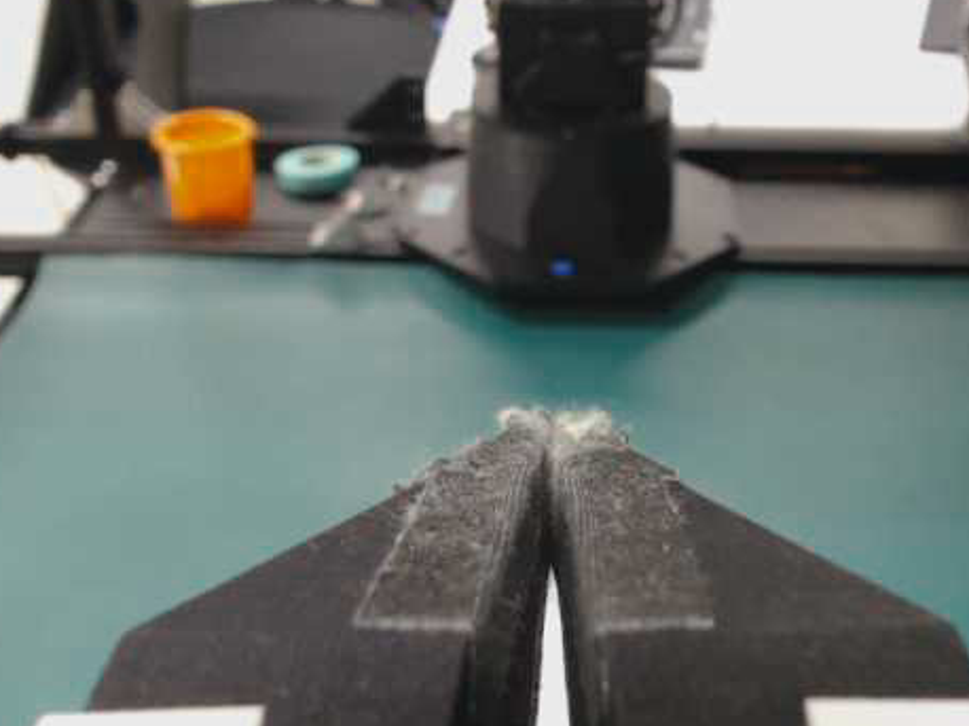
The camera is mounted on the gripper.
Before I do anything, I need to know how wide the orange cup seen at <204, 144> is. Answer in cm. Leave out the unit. 5.9
